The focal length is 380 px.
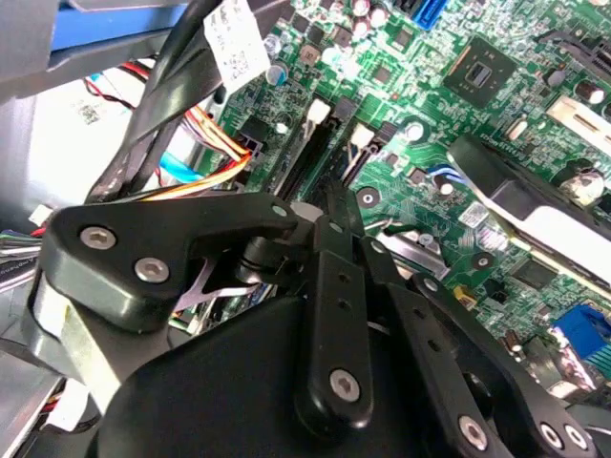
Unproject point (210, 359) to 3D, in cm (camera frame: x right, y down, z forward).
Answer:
(-1.6, 2.3, 6.6)

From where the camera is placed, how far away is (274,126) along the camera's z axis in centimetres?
16.1

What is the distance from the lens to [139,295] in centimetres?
6.9

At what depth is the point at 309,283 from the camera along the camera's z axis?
94 mm

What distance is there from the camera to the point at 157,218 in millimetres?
89

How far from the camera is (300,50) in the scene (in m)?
0.154

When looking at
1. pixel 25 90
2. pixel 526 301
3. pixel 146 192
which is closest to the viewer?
pixel 25 90

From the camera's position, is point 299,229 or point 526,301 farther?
point 526,301

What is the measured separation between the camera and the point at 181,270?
0.258ft

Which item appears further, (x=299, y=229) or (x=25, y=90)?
(x=299, y=229)

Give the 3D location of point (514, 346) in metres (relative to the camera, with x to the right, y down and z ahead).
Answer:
(0.126, 0.073, 0.226)

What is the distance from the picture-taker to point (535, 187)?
0.368ft

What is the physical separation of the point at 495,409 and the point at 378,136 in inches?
4.04

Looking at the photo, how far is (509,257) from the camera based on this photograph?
20.3cm

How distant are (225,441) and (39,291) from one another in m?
0.052

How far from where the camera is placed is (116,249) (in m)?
0.075

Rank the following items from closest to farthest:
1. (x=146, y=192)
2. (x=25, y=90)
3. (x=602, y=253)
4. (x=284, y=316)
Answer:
1. (x=25, y=90)
2. (x=284, y=316)
3. (x=602, y=253)
4. (x=146, y=192)

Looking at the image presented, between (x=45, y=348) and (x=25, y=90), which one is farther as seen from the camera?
(x=45, y=348)

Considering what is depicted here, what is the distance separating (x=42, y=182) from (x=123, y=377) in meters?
0.197

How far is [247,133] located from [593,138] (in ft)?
0.464

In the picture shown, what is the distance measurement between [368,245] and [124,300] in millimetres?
83

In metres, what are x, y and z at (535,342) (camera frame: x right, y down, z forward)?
(0.142, 0.072, 0.231)

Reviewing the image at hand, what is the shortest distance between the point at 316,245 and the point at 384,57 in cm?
9.2
